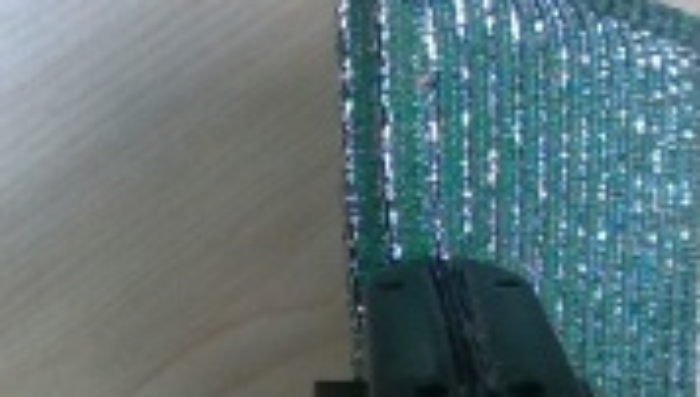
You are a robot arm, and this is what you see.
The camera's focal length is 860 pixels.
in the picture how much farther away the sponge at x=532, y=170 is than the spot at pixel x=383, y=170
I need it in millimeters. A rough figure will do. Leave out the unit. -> 22
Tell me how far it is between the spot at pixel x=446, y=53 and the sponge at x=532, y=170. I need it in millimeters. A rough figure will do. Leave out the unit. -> 28
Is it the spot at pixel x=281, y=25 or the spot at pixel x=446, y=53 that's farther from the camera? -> spot at pixel x=281, y=25
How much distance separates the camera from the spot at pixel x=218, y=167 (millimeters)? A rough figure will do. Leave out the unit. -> 215
